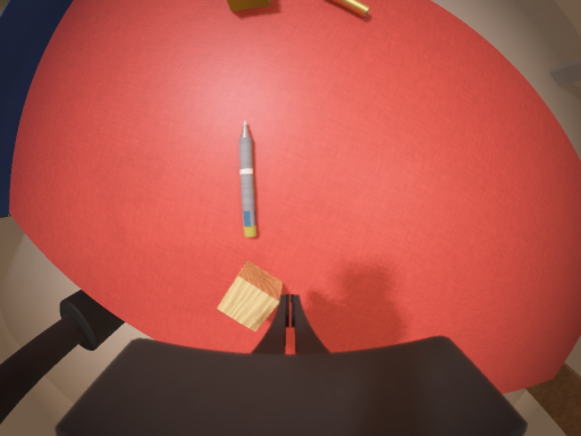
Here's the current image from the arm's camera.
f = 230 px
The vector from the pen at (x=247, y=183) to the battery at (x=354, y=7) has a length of twenty centimetres.
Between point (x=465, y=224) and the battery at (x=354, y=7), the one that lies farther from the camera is point (x=465, y=224).
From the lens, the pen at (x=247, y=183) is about eighteen centimetres away.
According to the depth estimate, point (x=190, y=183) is nineteen centimetres from the camera.
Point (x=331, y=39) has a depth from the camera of sixteen centimetres.
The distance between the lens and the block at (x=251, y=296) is sixteen centimetres.
